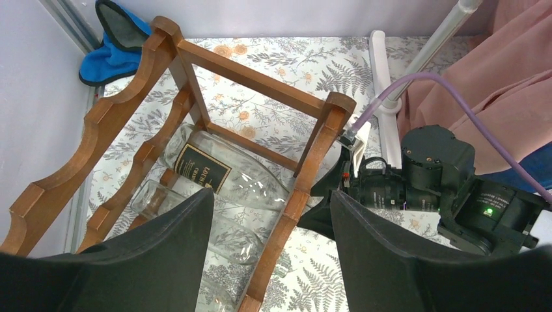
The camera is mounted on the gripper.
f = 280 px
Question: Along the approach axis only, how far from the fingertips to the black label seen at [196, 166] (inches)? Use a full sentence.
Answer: The black label seen at [196, 166] lies ahead of the gripper tips, along the gripper axis, by 7.4 in.

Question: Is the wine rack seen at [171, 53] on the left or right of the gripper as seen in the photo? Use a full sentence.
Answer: With respect to the fingers, the wine rack seen at [171, 53] is located on the left.

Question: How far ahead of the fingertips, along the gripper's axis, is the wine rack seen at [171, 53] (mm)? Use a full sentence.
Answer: The approach depth from the fingertips to the wine rack seen at [171, 53] is about 213 mm.

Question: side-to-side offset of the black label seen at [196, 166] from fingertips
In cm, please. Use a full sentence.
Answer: In the left-right direction, the black label seen at [196, 166] is displaced from the claw by 12.3 cm to the left.

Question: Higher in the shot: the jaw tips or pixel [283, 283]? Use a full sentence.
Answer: In the shot, the jaw tips appear higher than pixel [283, 283].

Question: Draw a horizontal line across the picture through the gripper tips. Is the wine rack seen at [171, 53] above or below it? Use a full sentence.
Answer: In the picture, the wine rack seen at [171, 53] is above the gripper tips.

